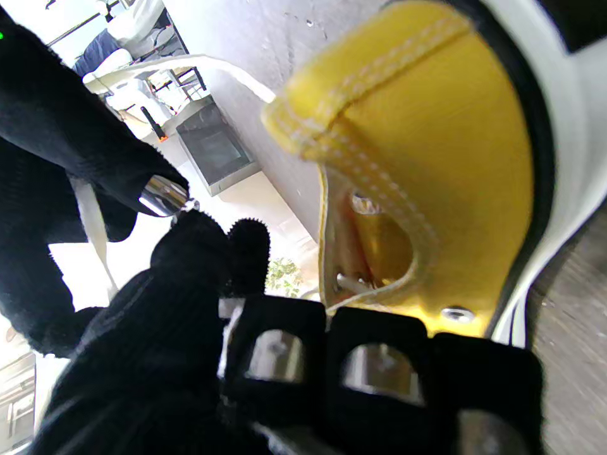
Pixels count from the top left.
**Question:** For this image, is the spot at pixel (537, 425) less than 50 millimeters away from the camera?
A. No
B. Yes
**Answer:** A.

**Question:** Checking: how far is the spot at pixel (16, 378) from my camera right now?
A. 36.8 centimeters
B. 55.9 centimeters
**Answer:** B.

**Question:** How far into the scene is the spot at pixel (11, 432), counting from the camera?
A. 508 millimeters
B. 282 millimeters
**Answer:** A.

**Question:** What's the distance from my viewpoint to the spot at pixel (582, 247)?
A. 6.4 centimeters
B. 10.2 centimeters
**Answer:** B.

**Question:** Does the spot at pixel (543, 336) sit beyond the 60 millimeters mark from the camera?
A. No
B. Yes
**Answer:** B.

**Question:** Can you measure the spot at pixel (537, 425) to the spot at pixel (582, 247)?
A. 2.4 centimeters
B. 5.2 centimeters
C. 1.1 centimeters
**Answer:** B.

